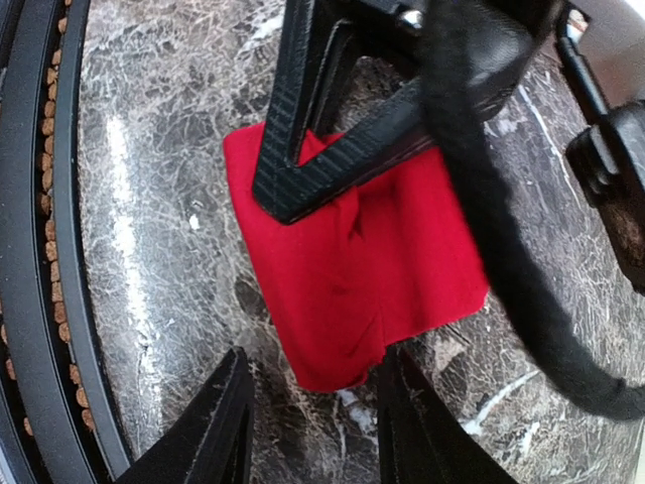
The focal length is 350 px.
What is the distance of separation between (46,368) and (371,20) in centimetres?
15.3

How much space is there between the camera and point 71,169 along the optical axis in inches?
4.08

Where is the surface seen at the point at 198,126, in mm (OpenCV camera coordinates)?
(-42, -42, 117)

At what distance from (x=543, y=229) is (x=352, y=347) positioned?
0.126m

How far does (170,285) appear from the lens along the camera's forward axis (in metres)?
0.108

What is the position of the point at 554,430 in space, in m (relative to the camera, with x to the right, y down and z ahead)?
(0.133, 0.103, 0.138)

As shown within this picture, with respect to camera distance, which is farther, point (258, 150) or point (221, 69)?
point (221, 69)

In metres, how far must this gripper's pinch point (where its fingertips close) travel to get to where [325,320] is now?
0.015

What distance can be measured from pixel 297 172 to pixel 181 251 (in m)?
0.049

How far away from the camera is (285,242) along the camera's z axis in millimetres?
96

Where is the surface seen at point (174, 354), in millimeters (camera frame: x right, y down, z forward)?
(-46, 37, 105)

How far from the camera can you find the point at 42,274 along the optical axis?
99 millimetres

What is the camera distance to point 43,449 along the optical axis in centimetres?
8.6

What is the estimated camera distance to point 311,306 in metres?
0.093

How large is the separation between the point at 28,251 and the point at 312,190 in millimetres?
104

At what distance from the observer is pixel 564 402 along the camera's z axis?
5.56 inches

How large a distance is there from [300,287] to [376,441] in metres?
0.074

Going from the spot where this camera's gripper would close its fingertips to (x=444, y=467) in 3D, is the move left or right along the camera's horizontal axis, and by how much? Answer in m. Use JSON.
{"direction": "right", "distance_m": 0.018}

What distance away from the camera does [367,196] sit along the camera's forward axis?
0.385ft

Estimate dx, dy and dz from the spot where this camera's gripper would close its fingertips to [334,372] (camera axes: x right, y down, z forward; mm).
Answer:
(5, 6, 10)

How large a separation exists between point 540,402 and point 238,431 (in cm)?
15.5

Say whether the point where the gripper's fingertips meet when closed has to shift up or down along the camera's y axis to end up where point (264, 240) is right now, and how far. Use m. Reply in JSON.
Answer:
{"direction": "up", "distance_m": 0.031}

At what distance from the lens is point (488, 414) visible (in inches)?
5.07

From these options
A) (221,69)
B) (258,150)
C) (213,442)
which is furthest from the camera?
(221,69)

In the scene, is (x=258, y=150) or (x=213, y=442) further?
(x=258, y=150)

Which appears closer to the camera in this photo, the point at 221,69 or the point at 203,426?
the point at 203,426

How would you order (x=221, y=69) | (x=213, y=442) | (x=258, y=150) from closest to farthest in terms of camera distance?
(x=213, y=442), (x=258, y=150), (x=221, y=69)
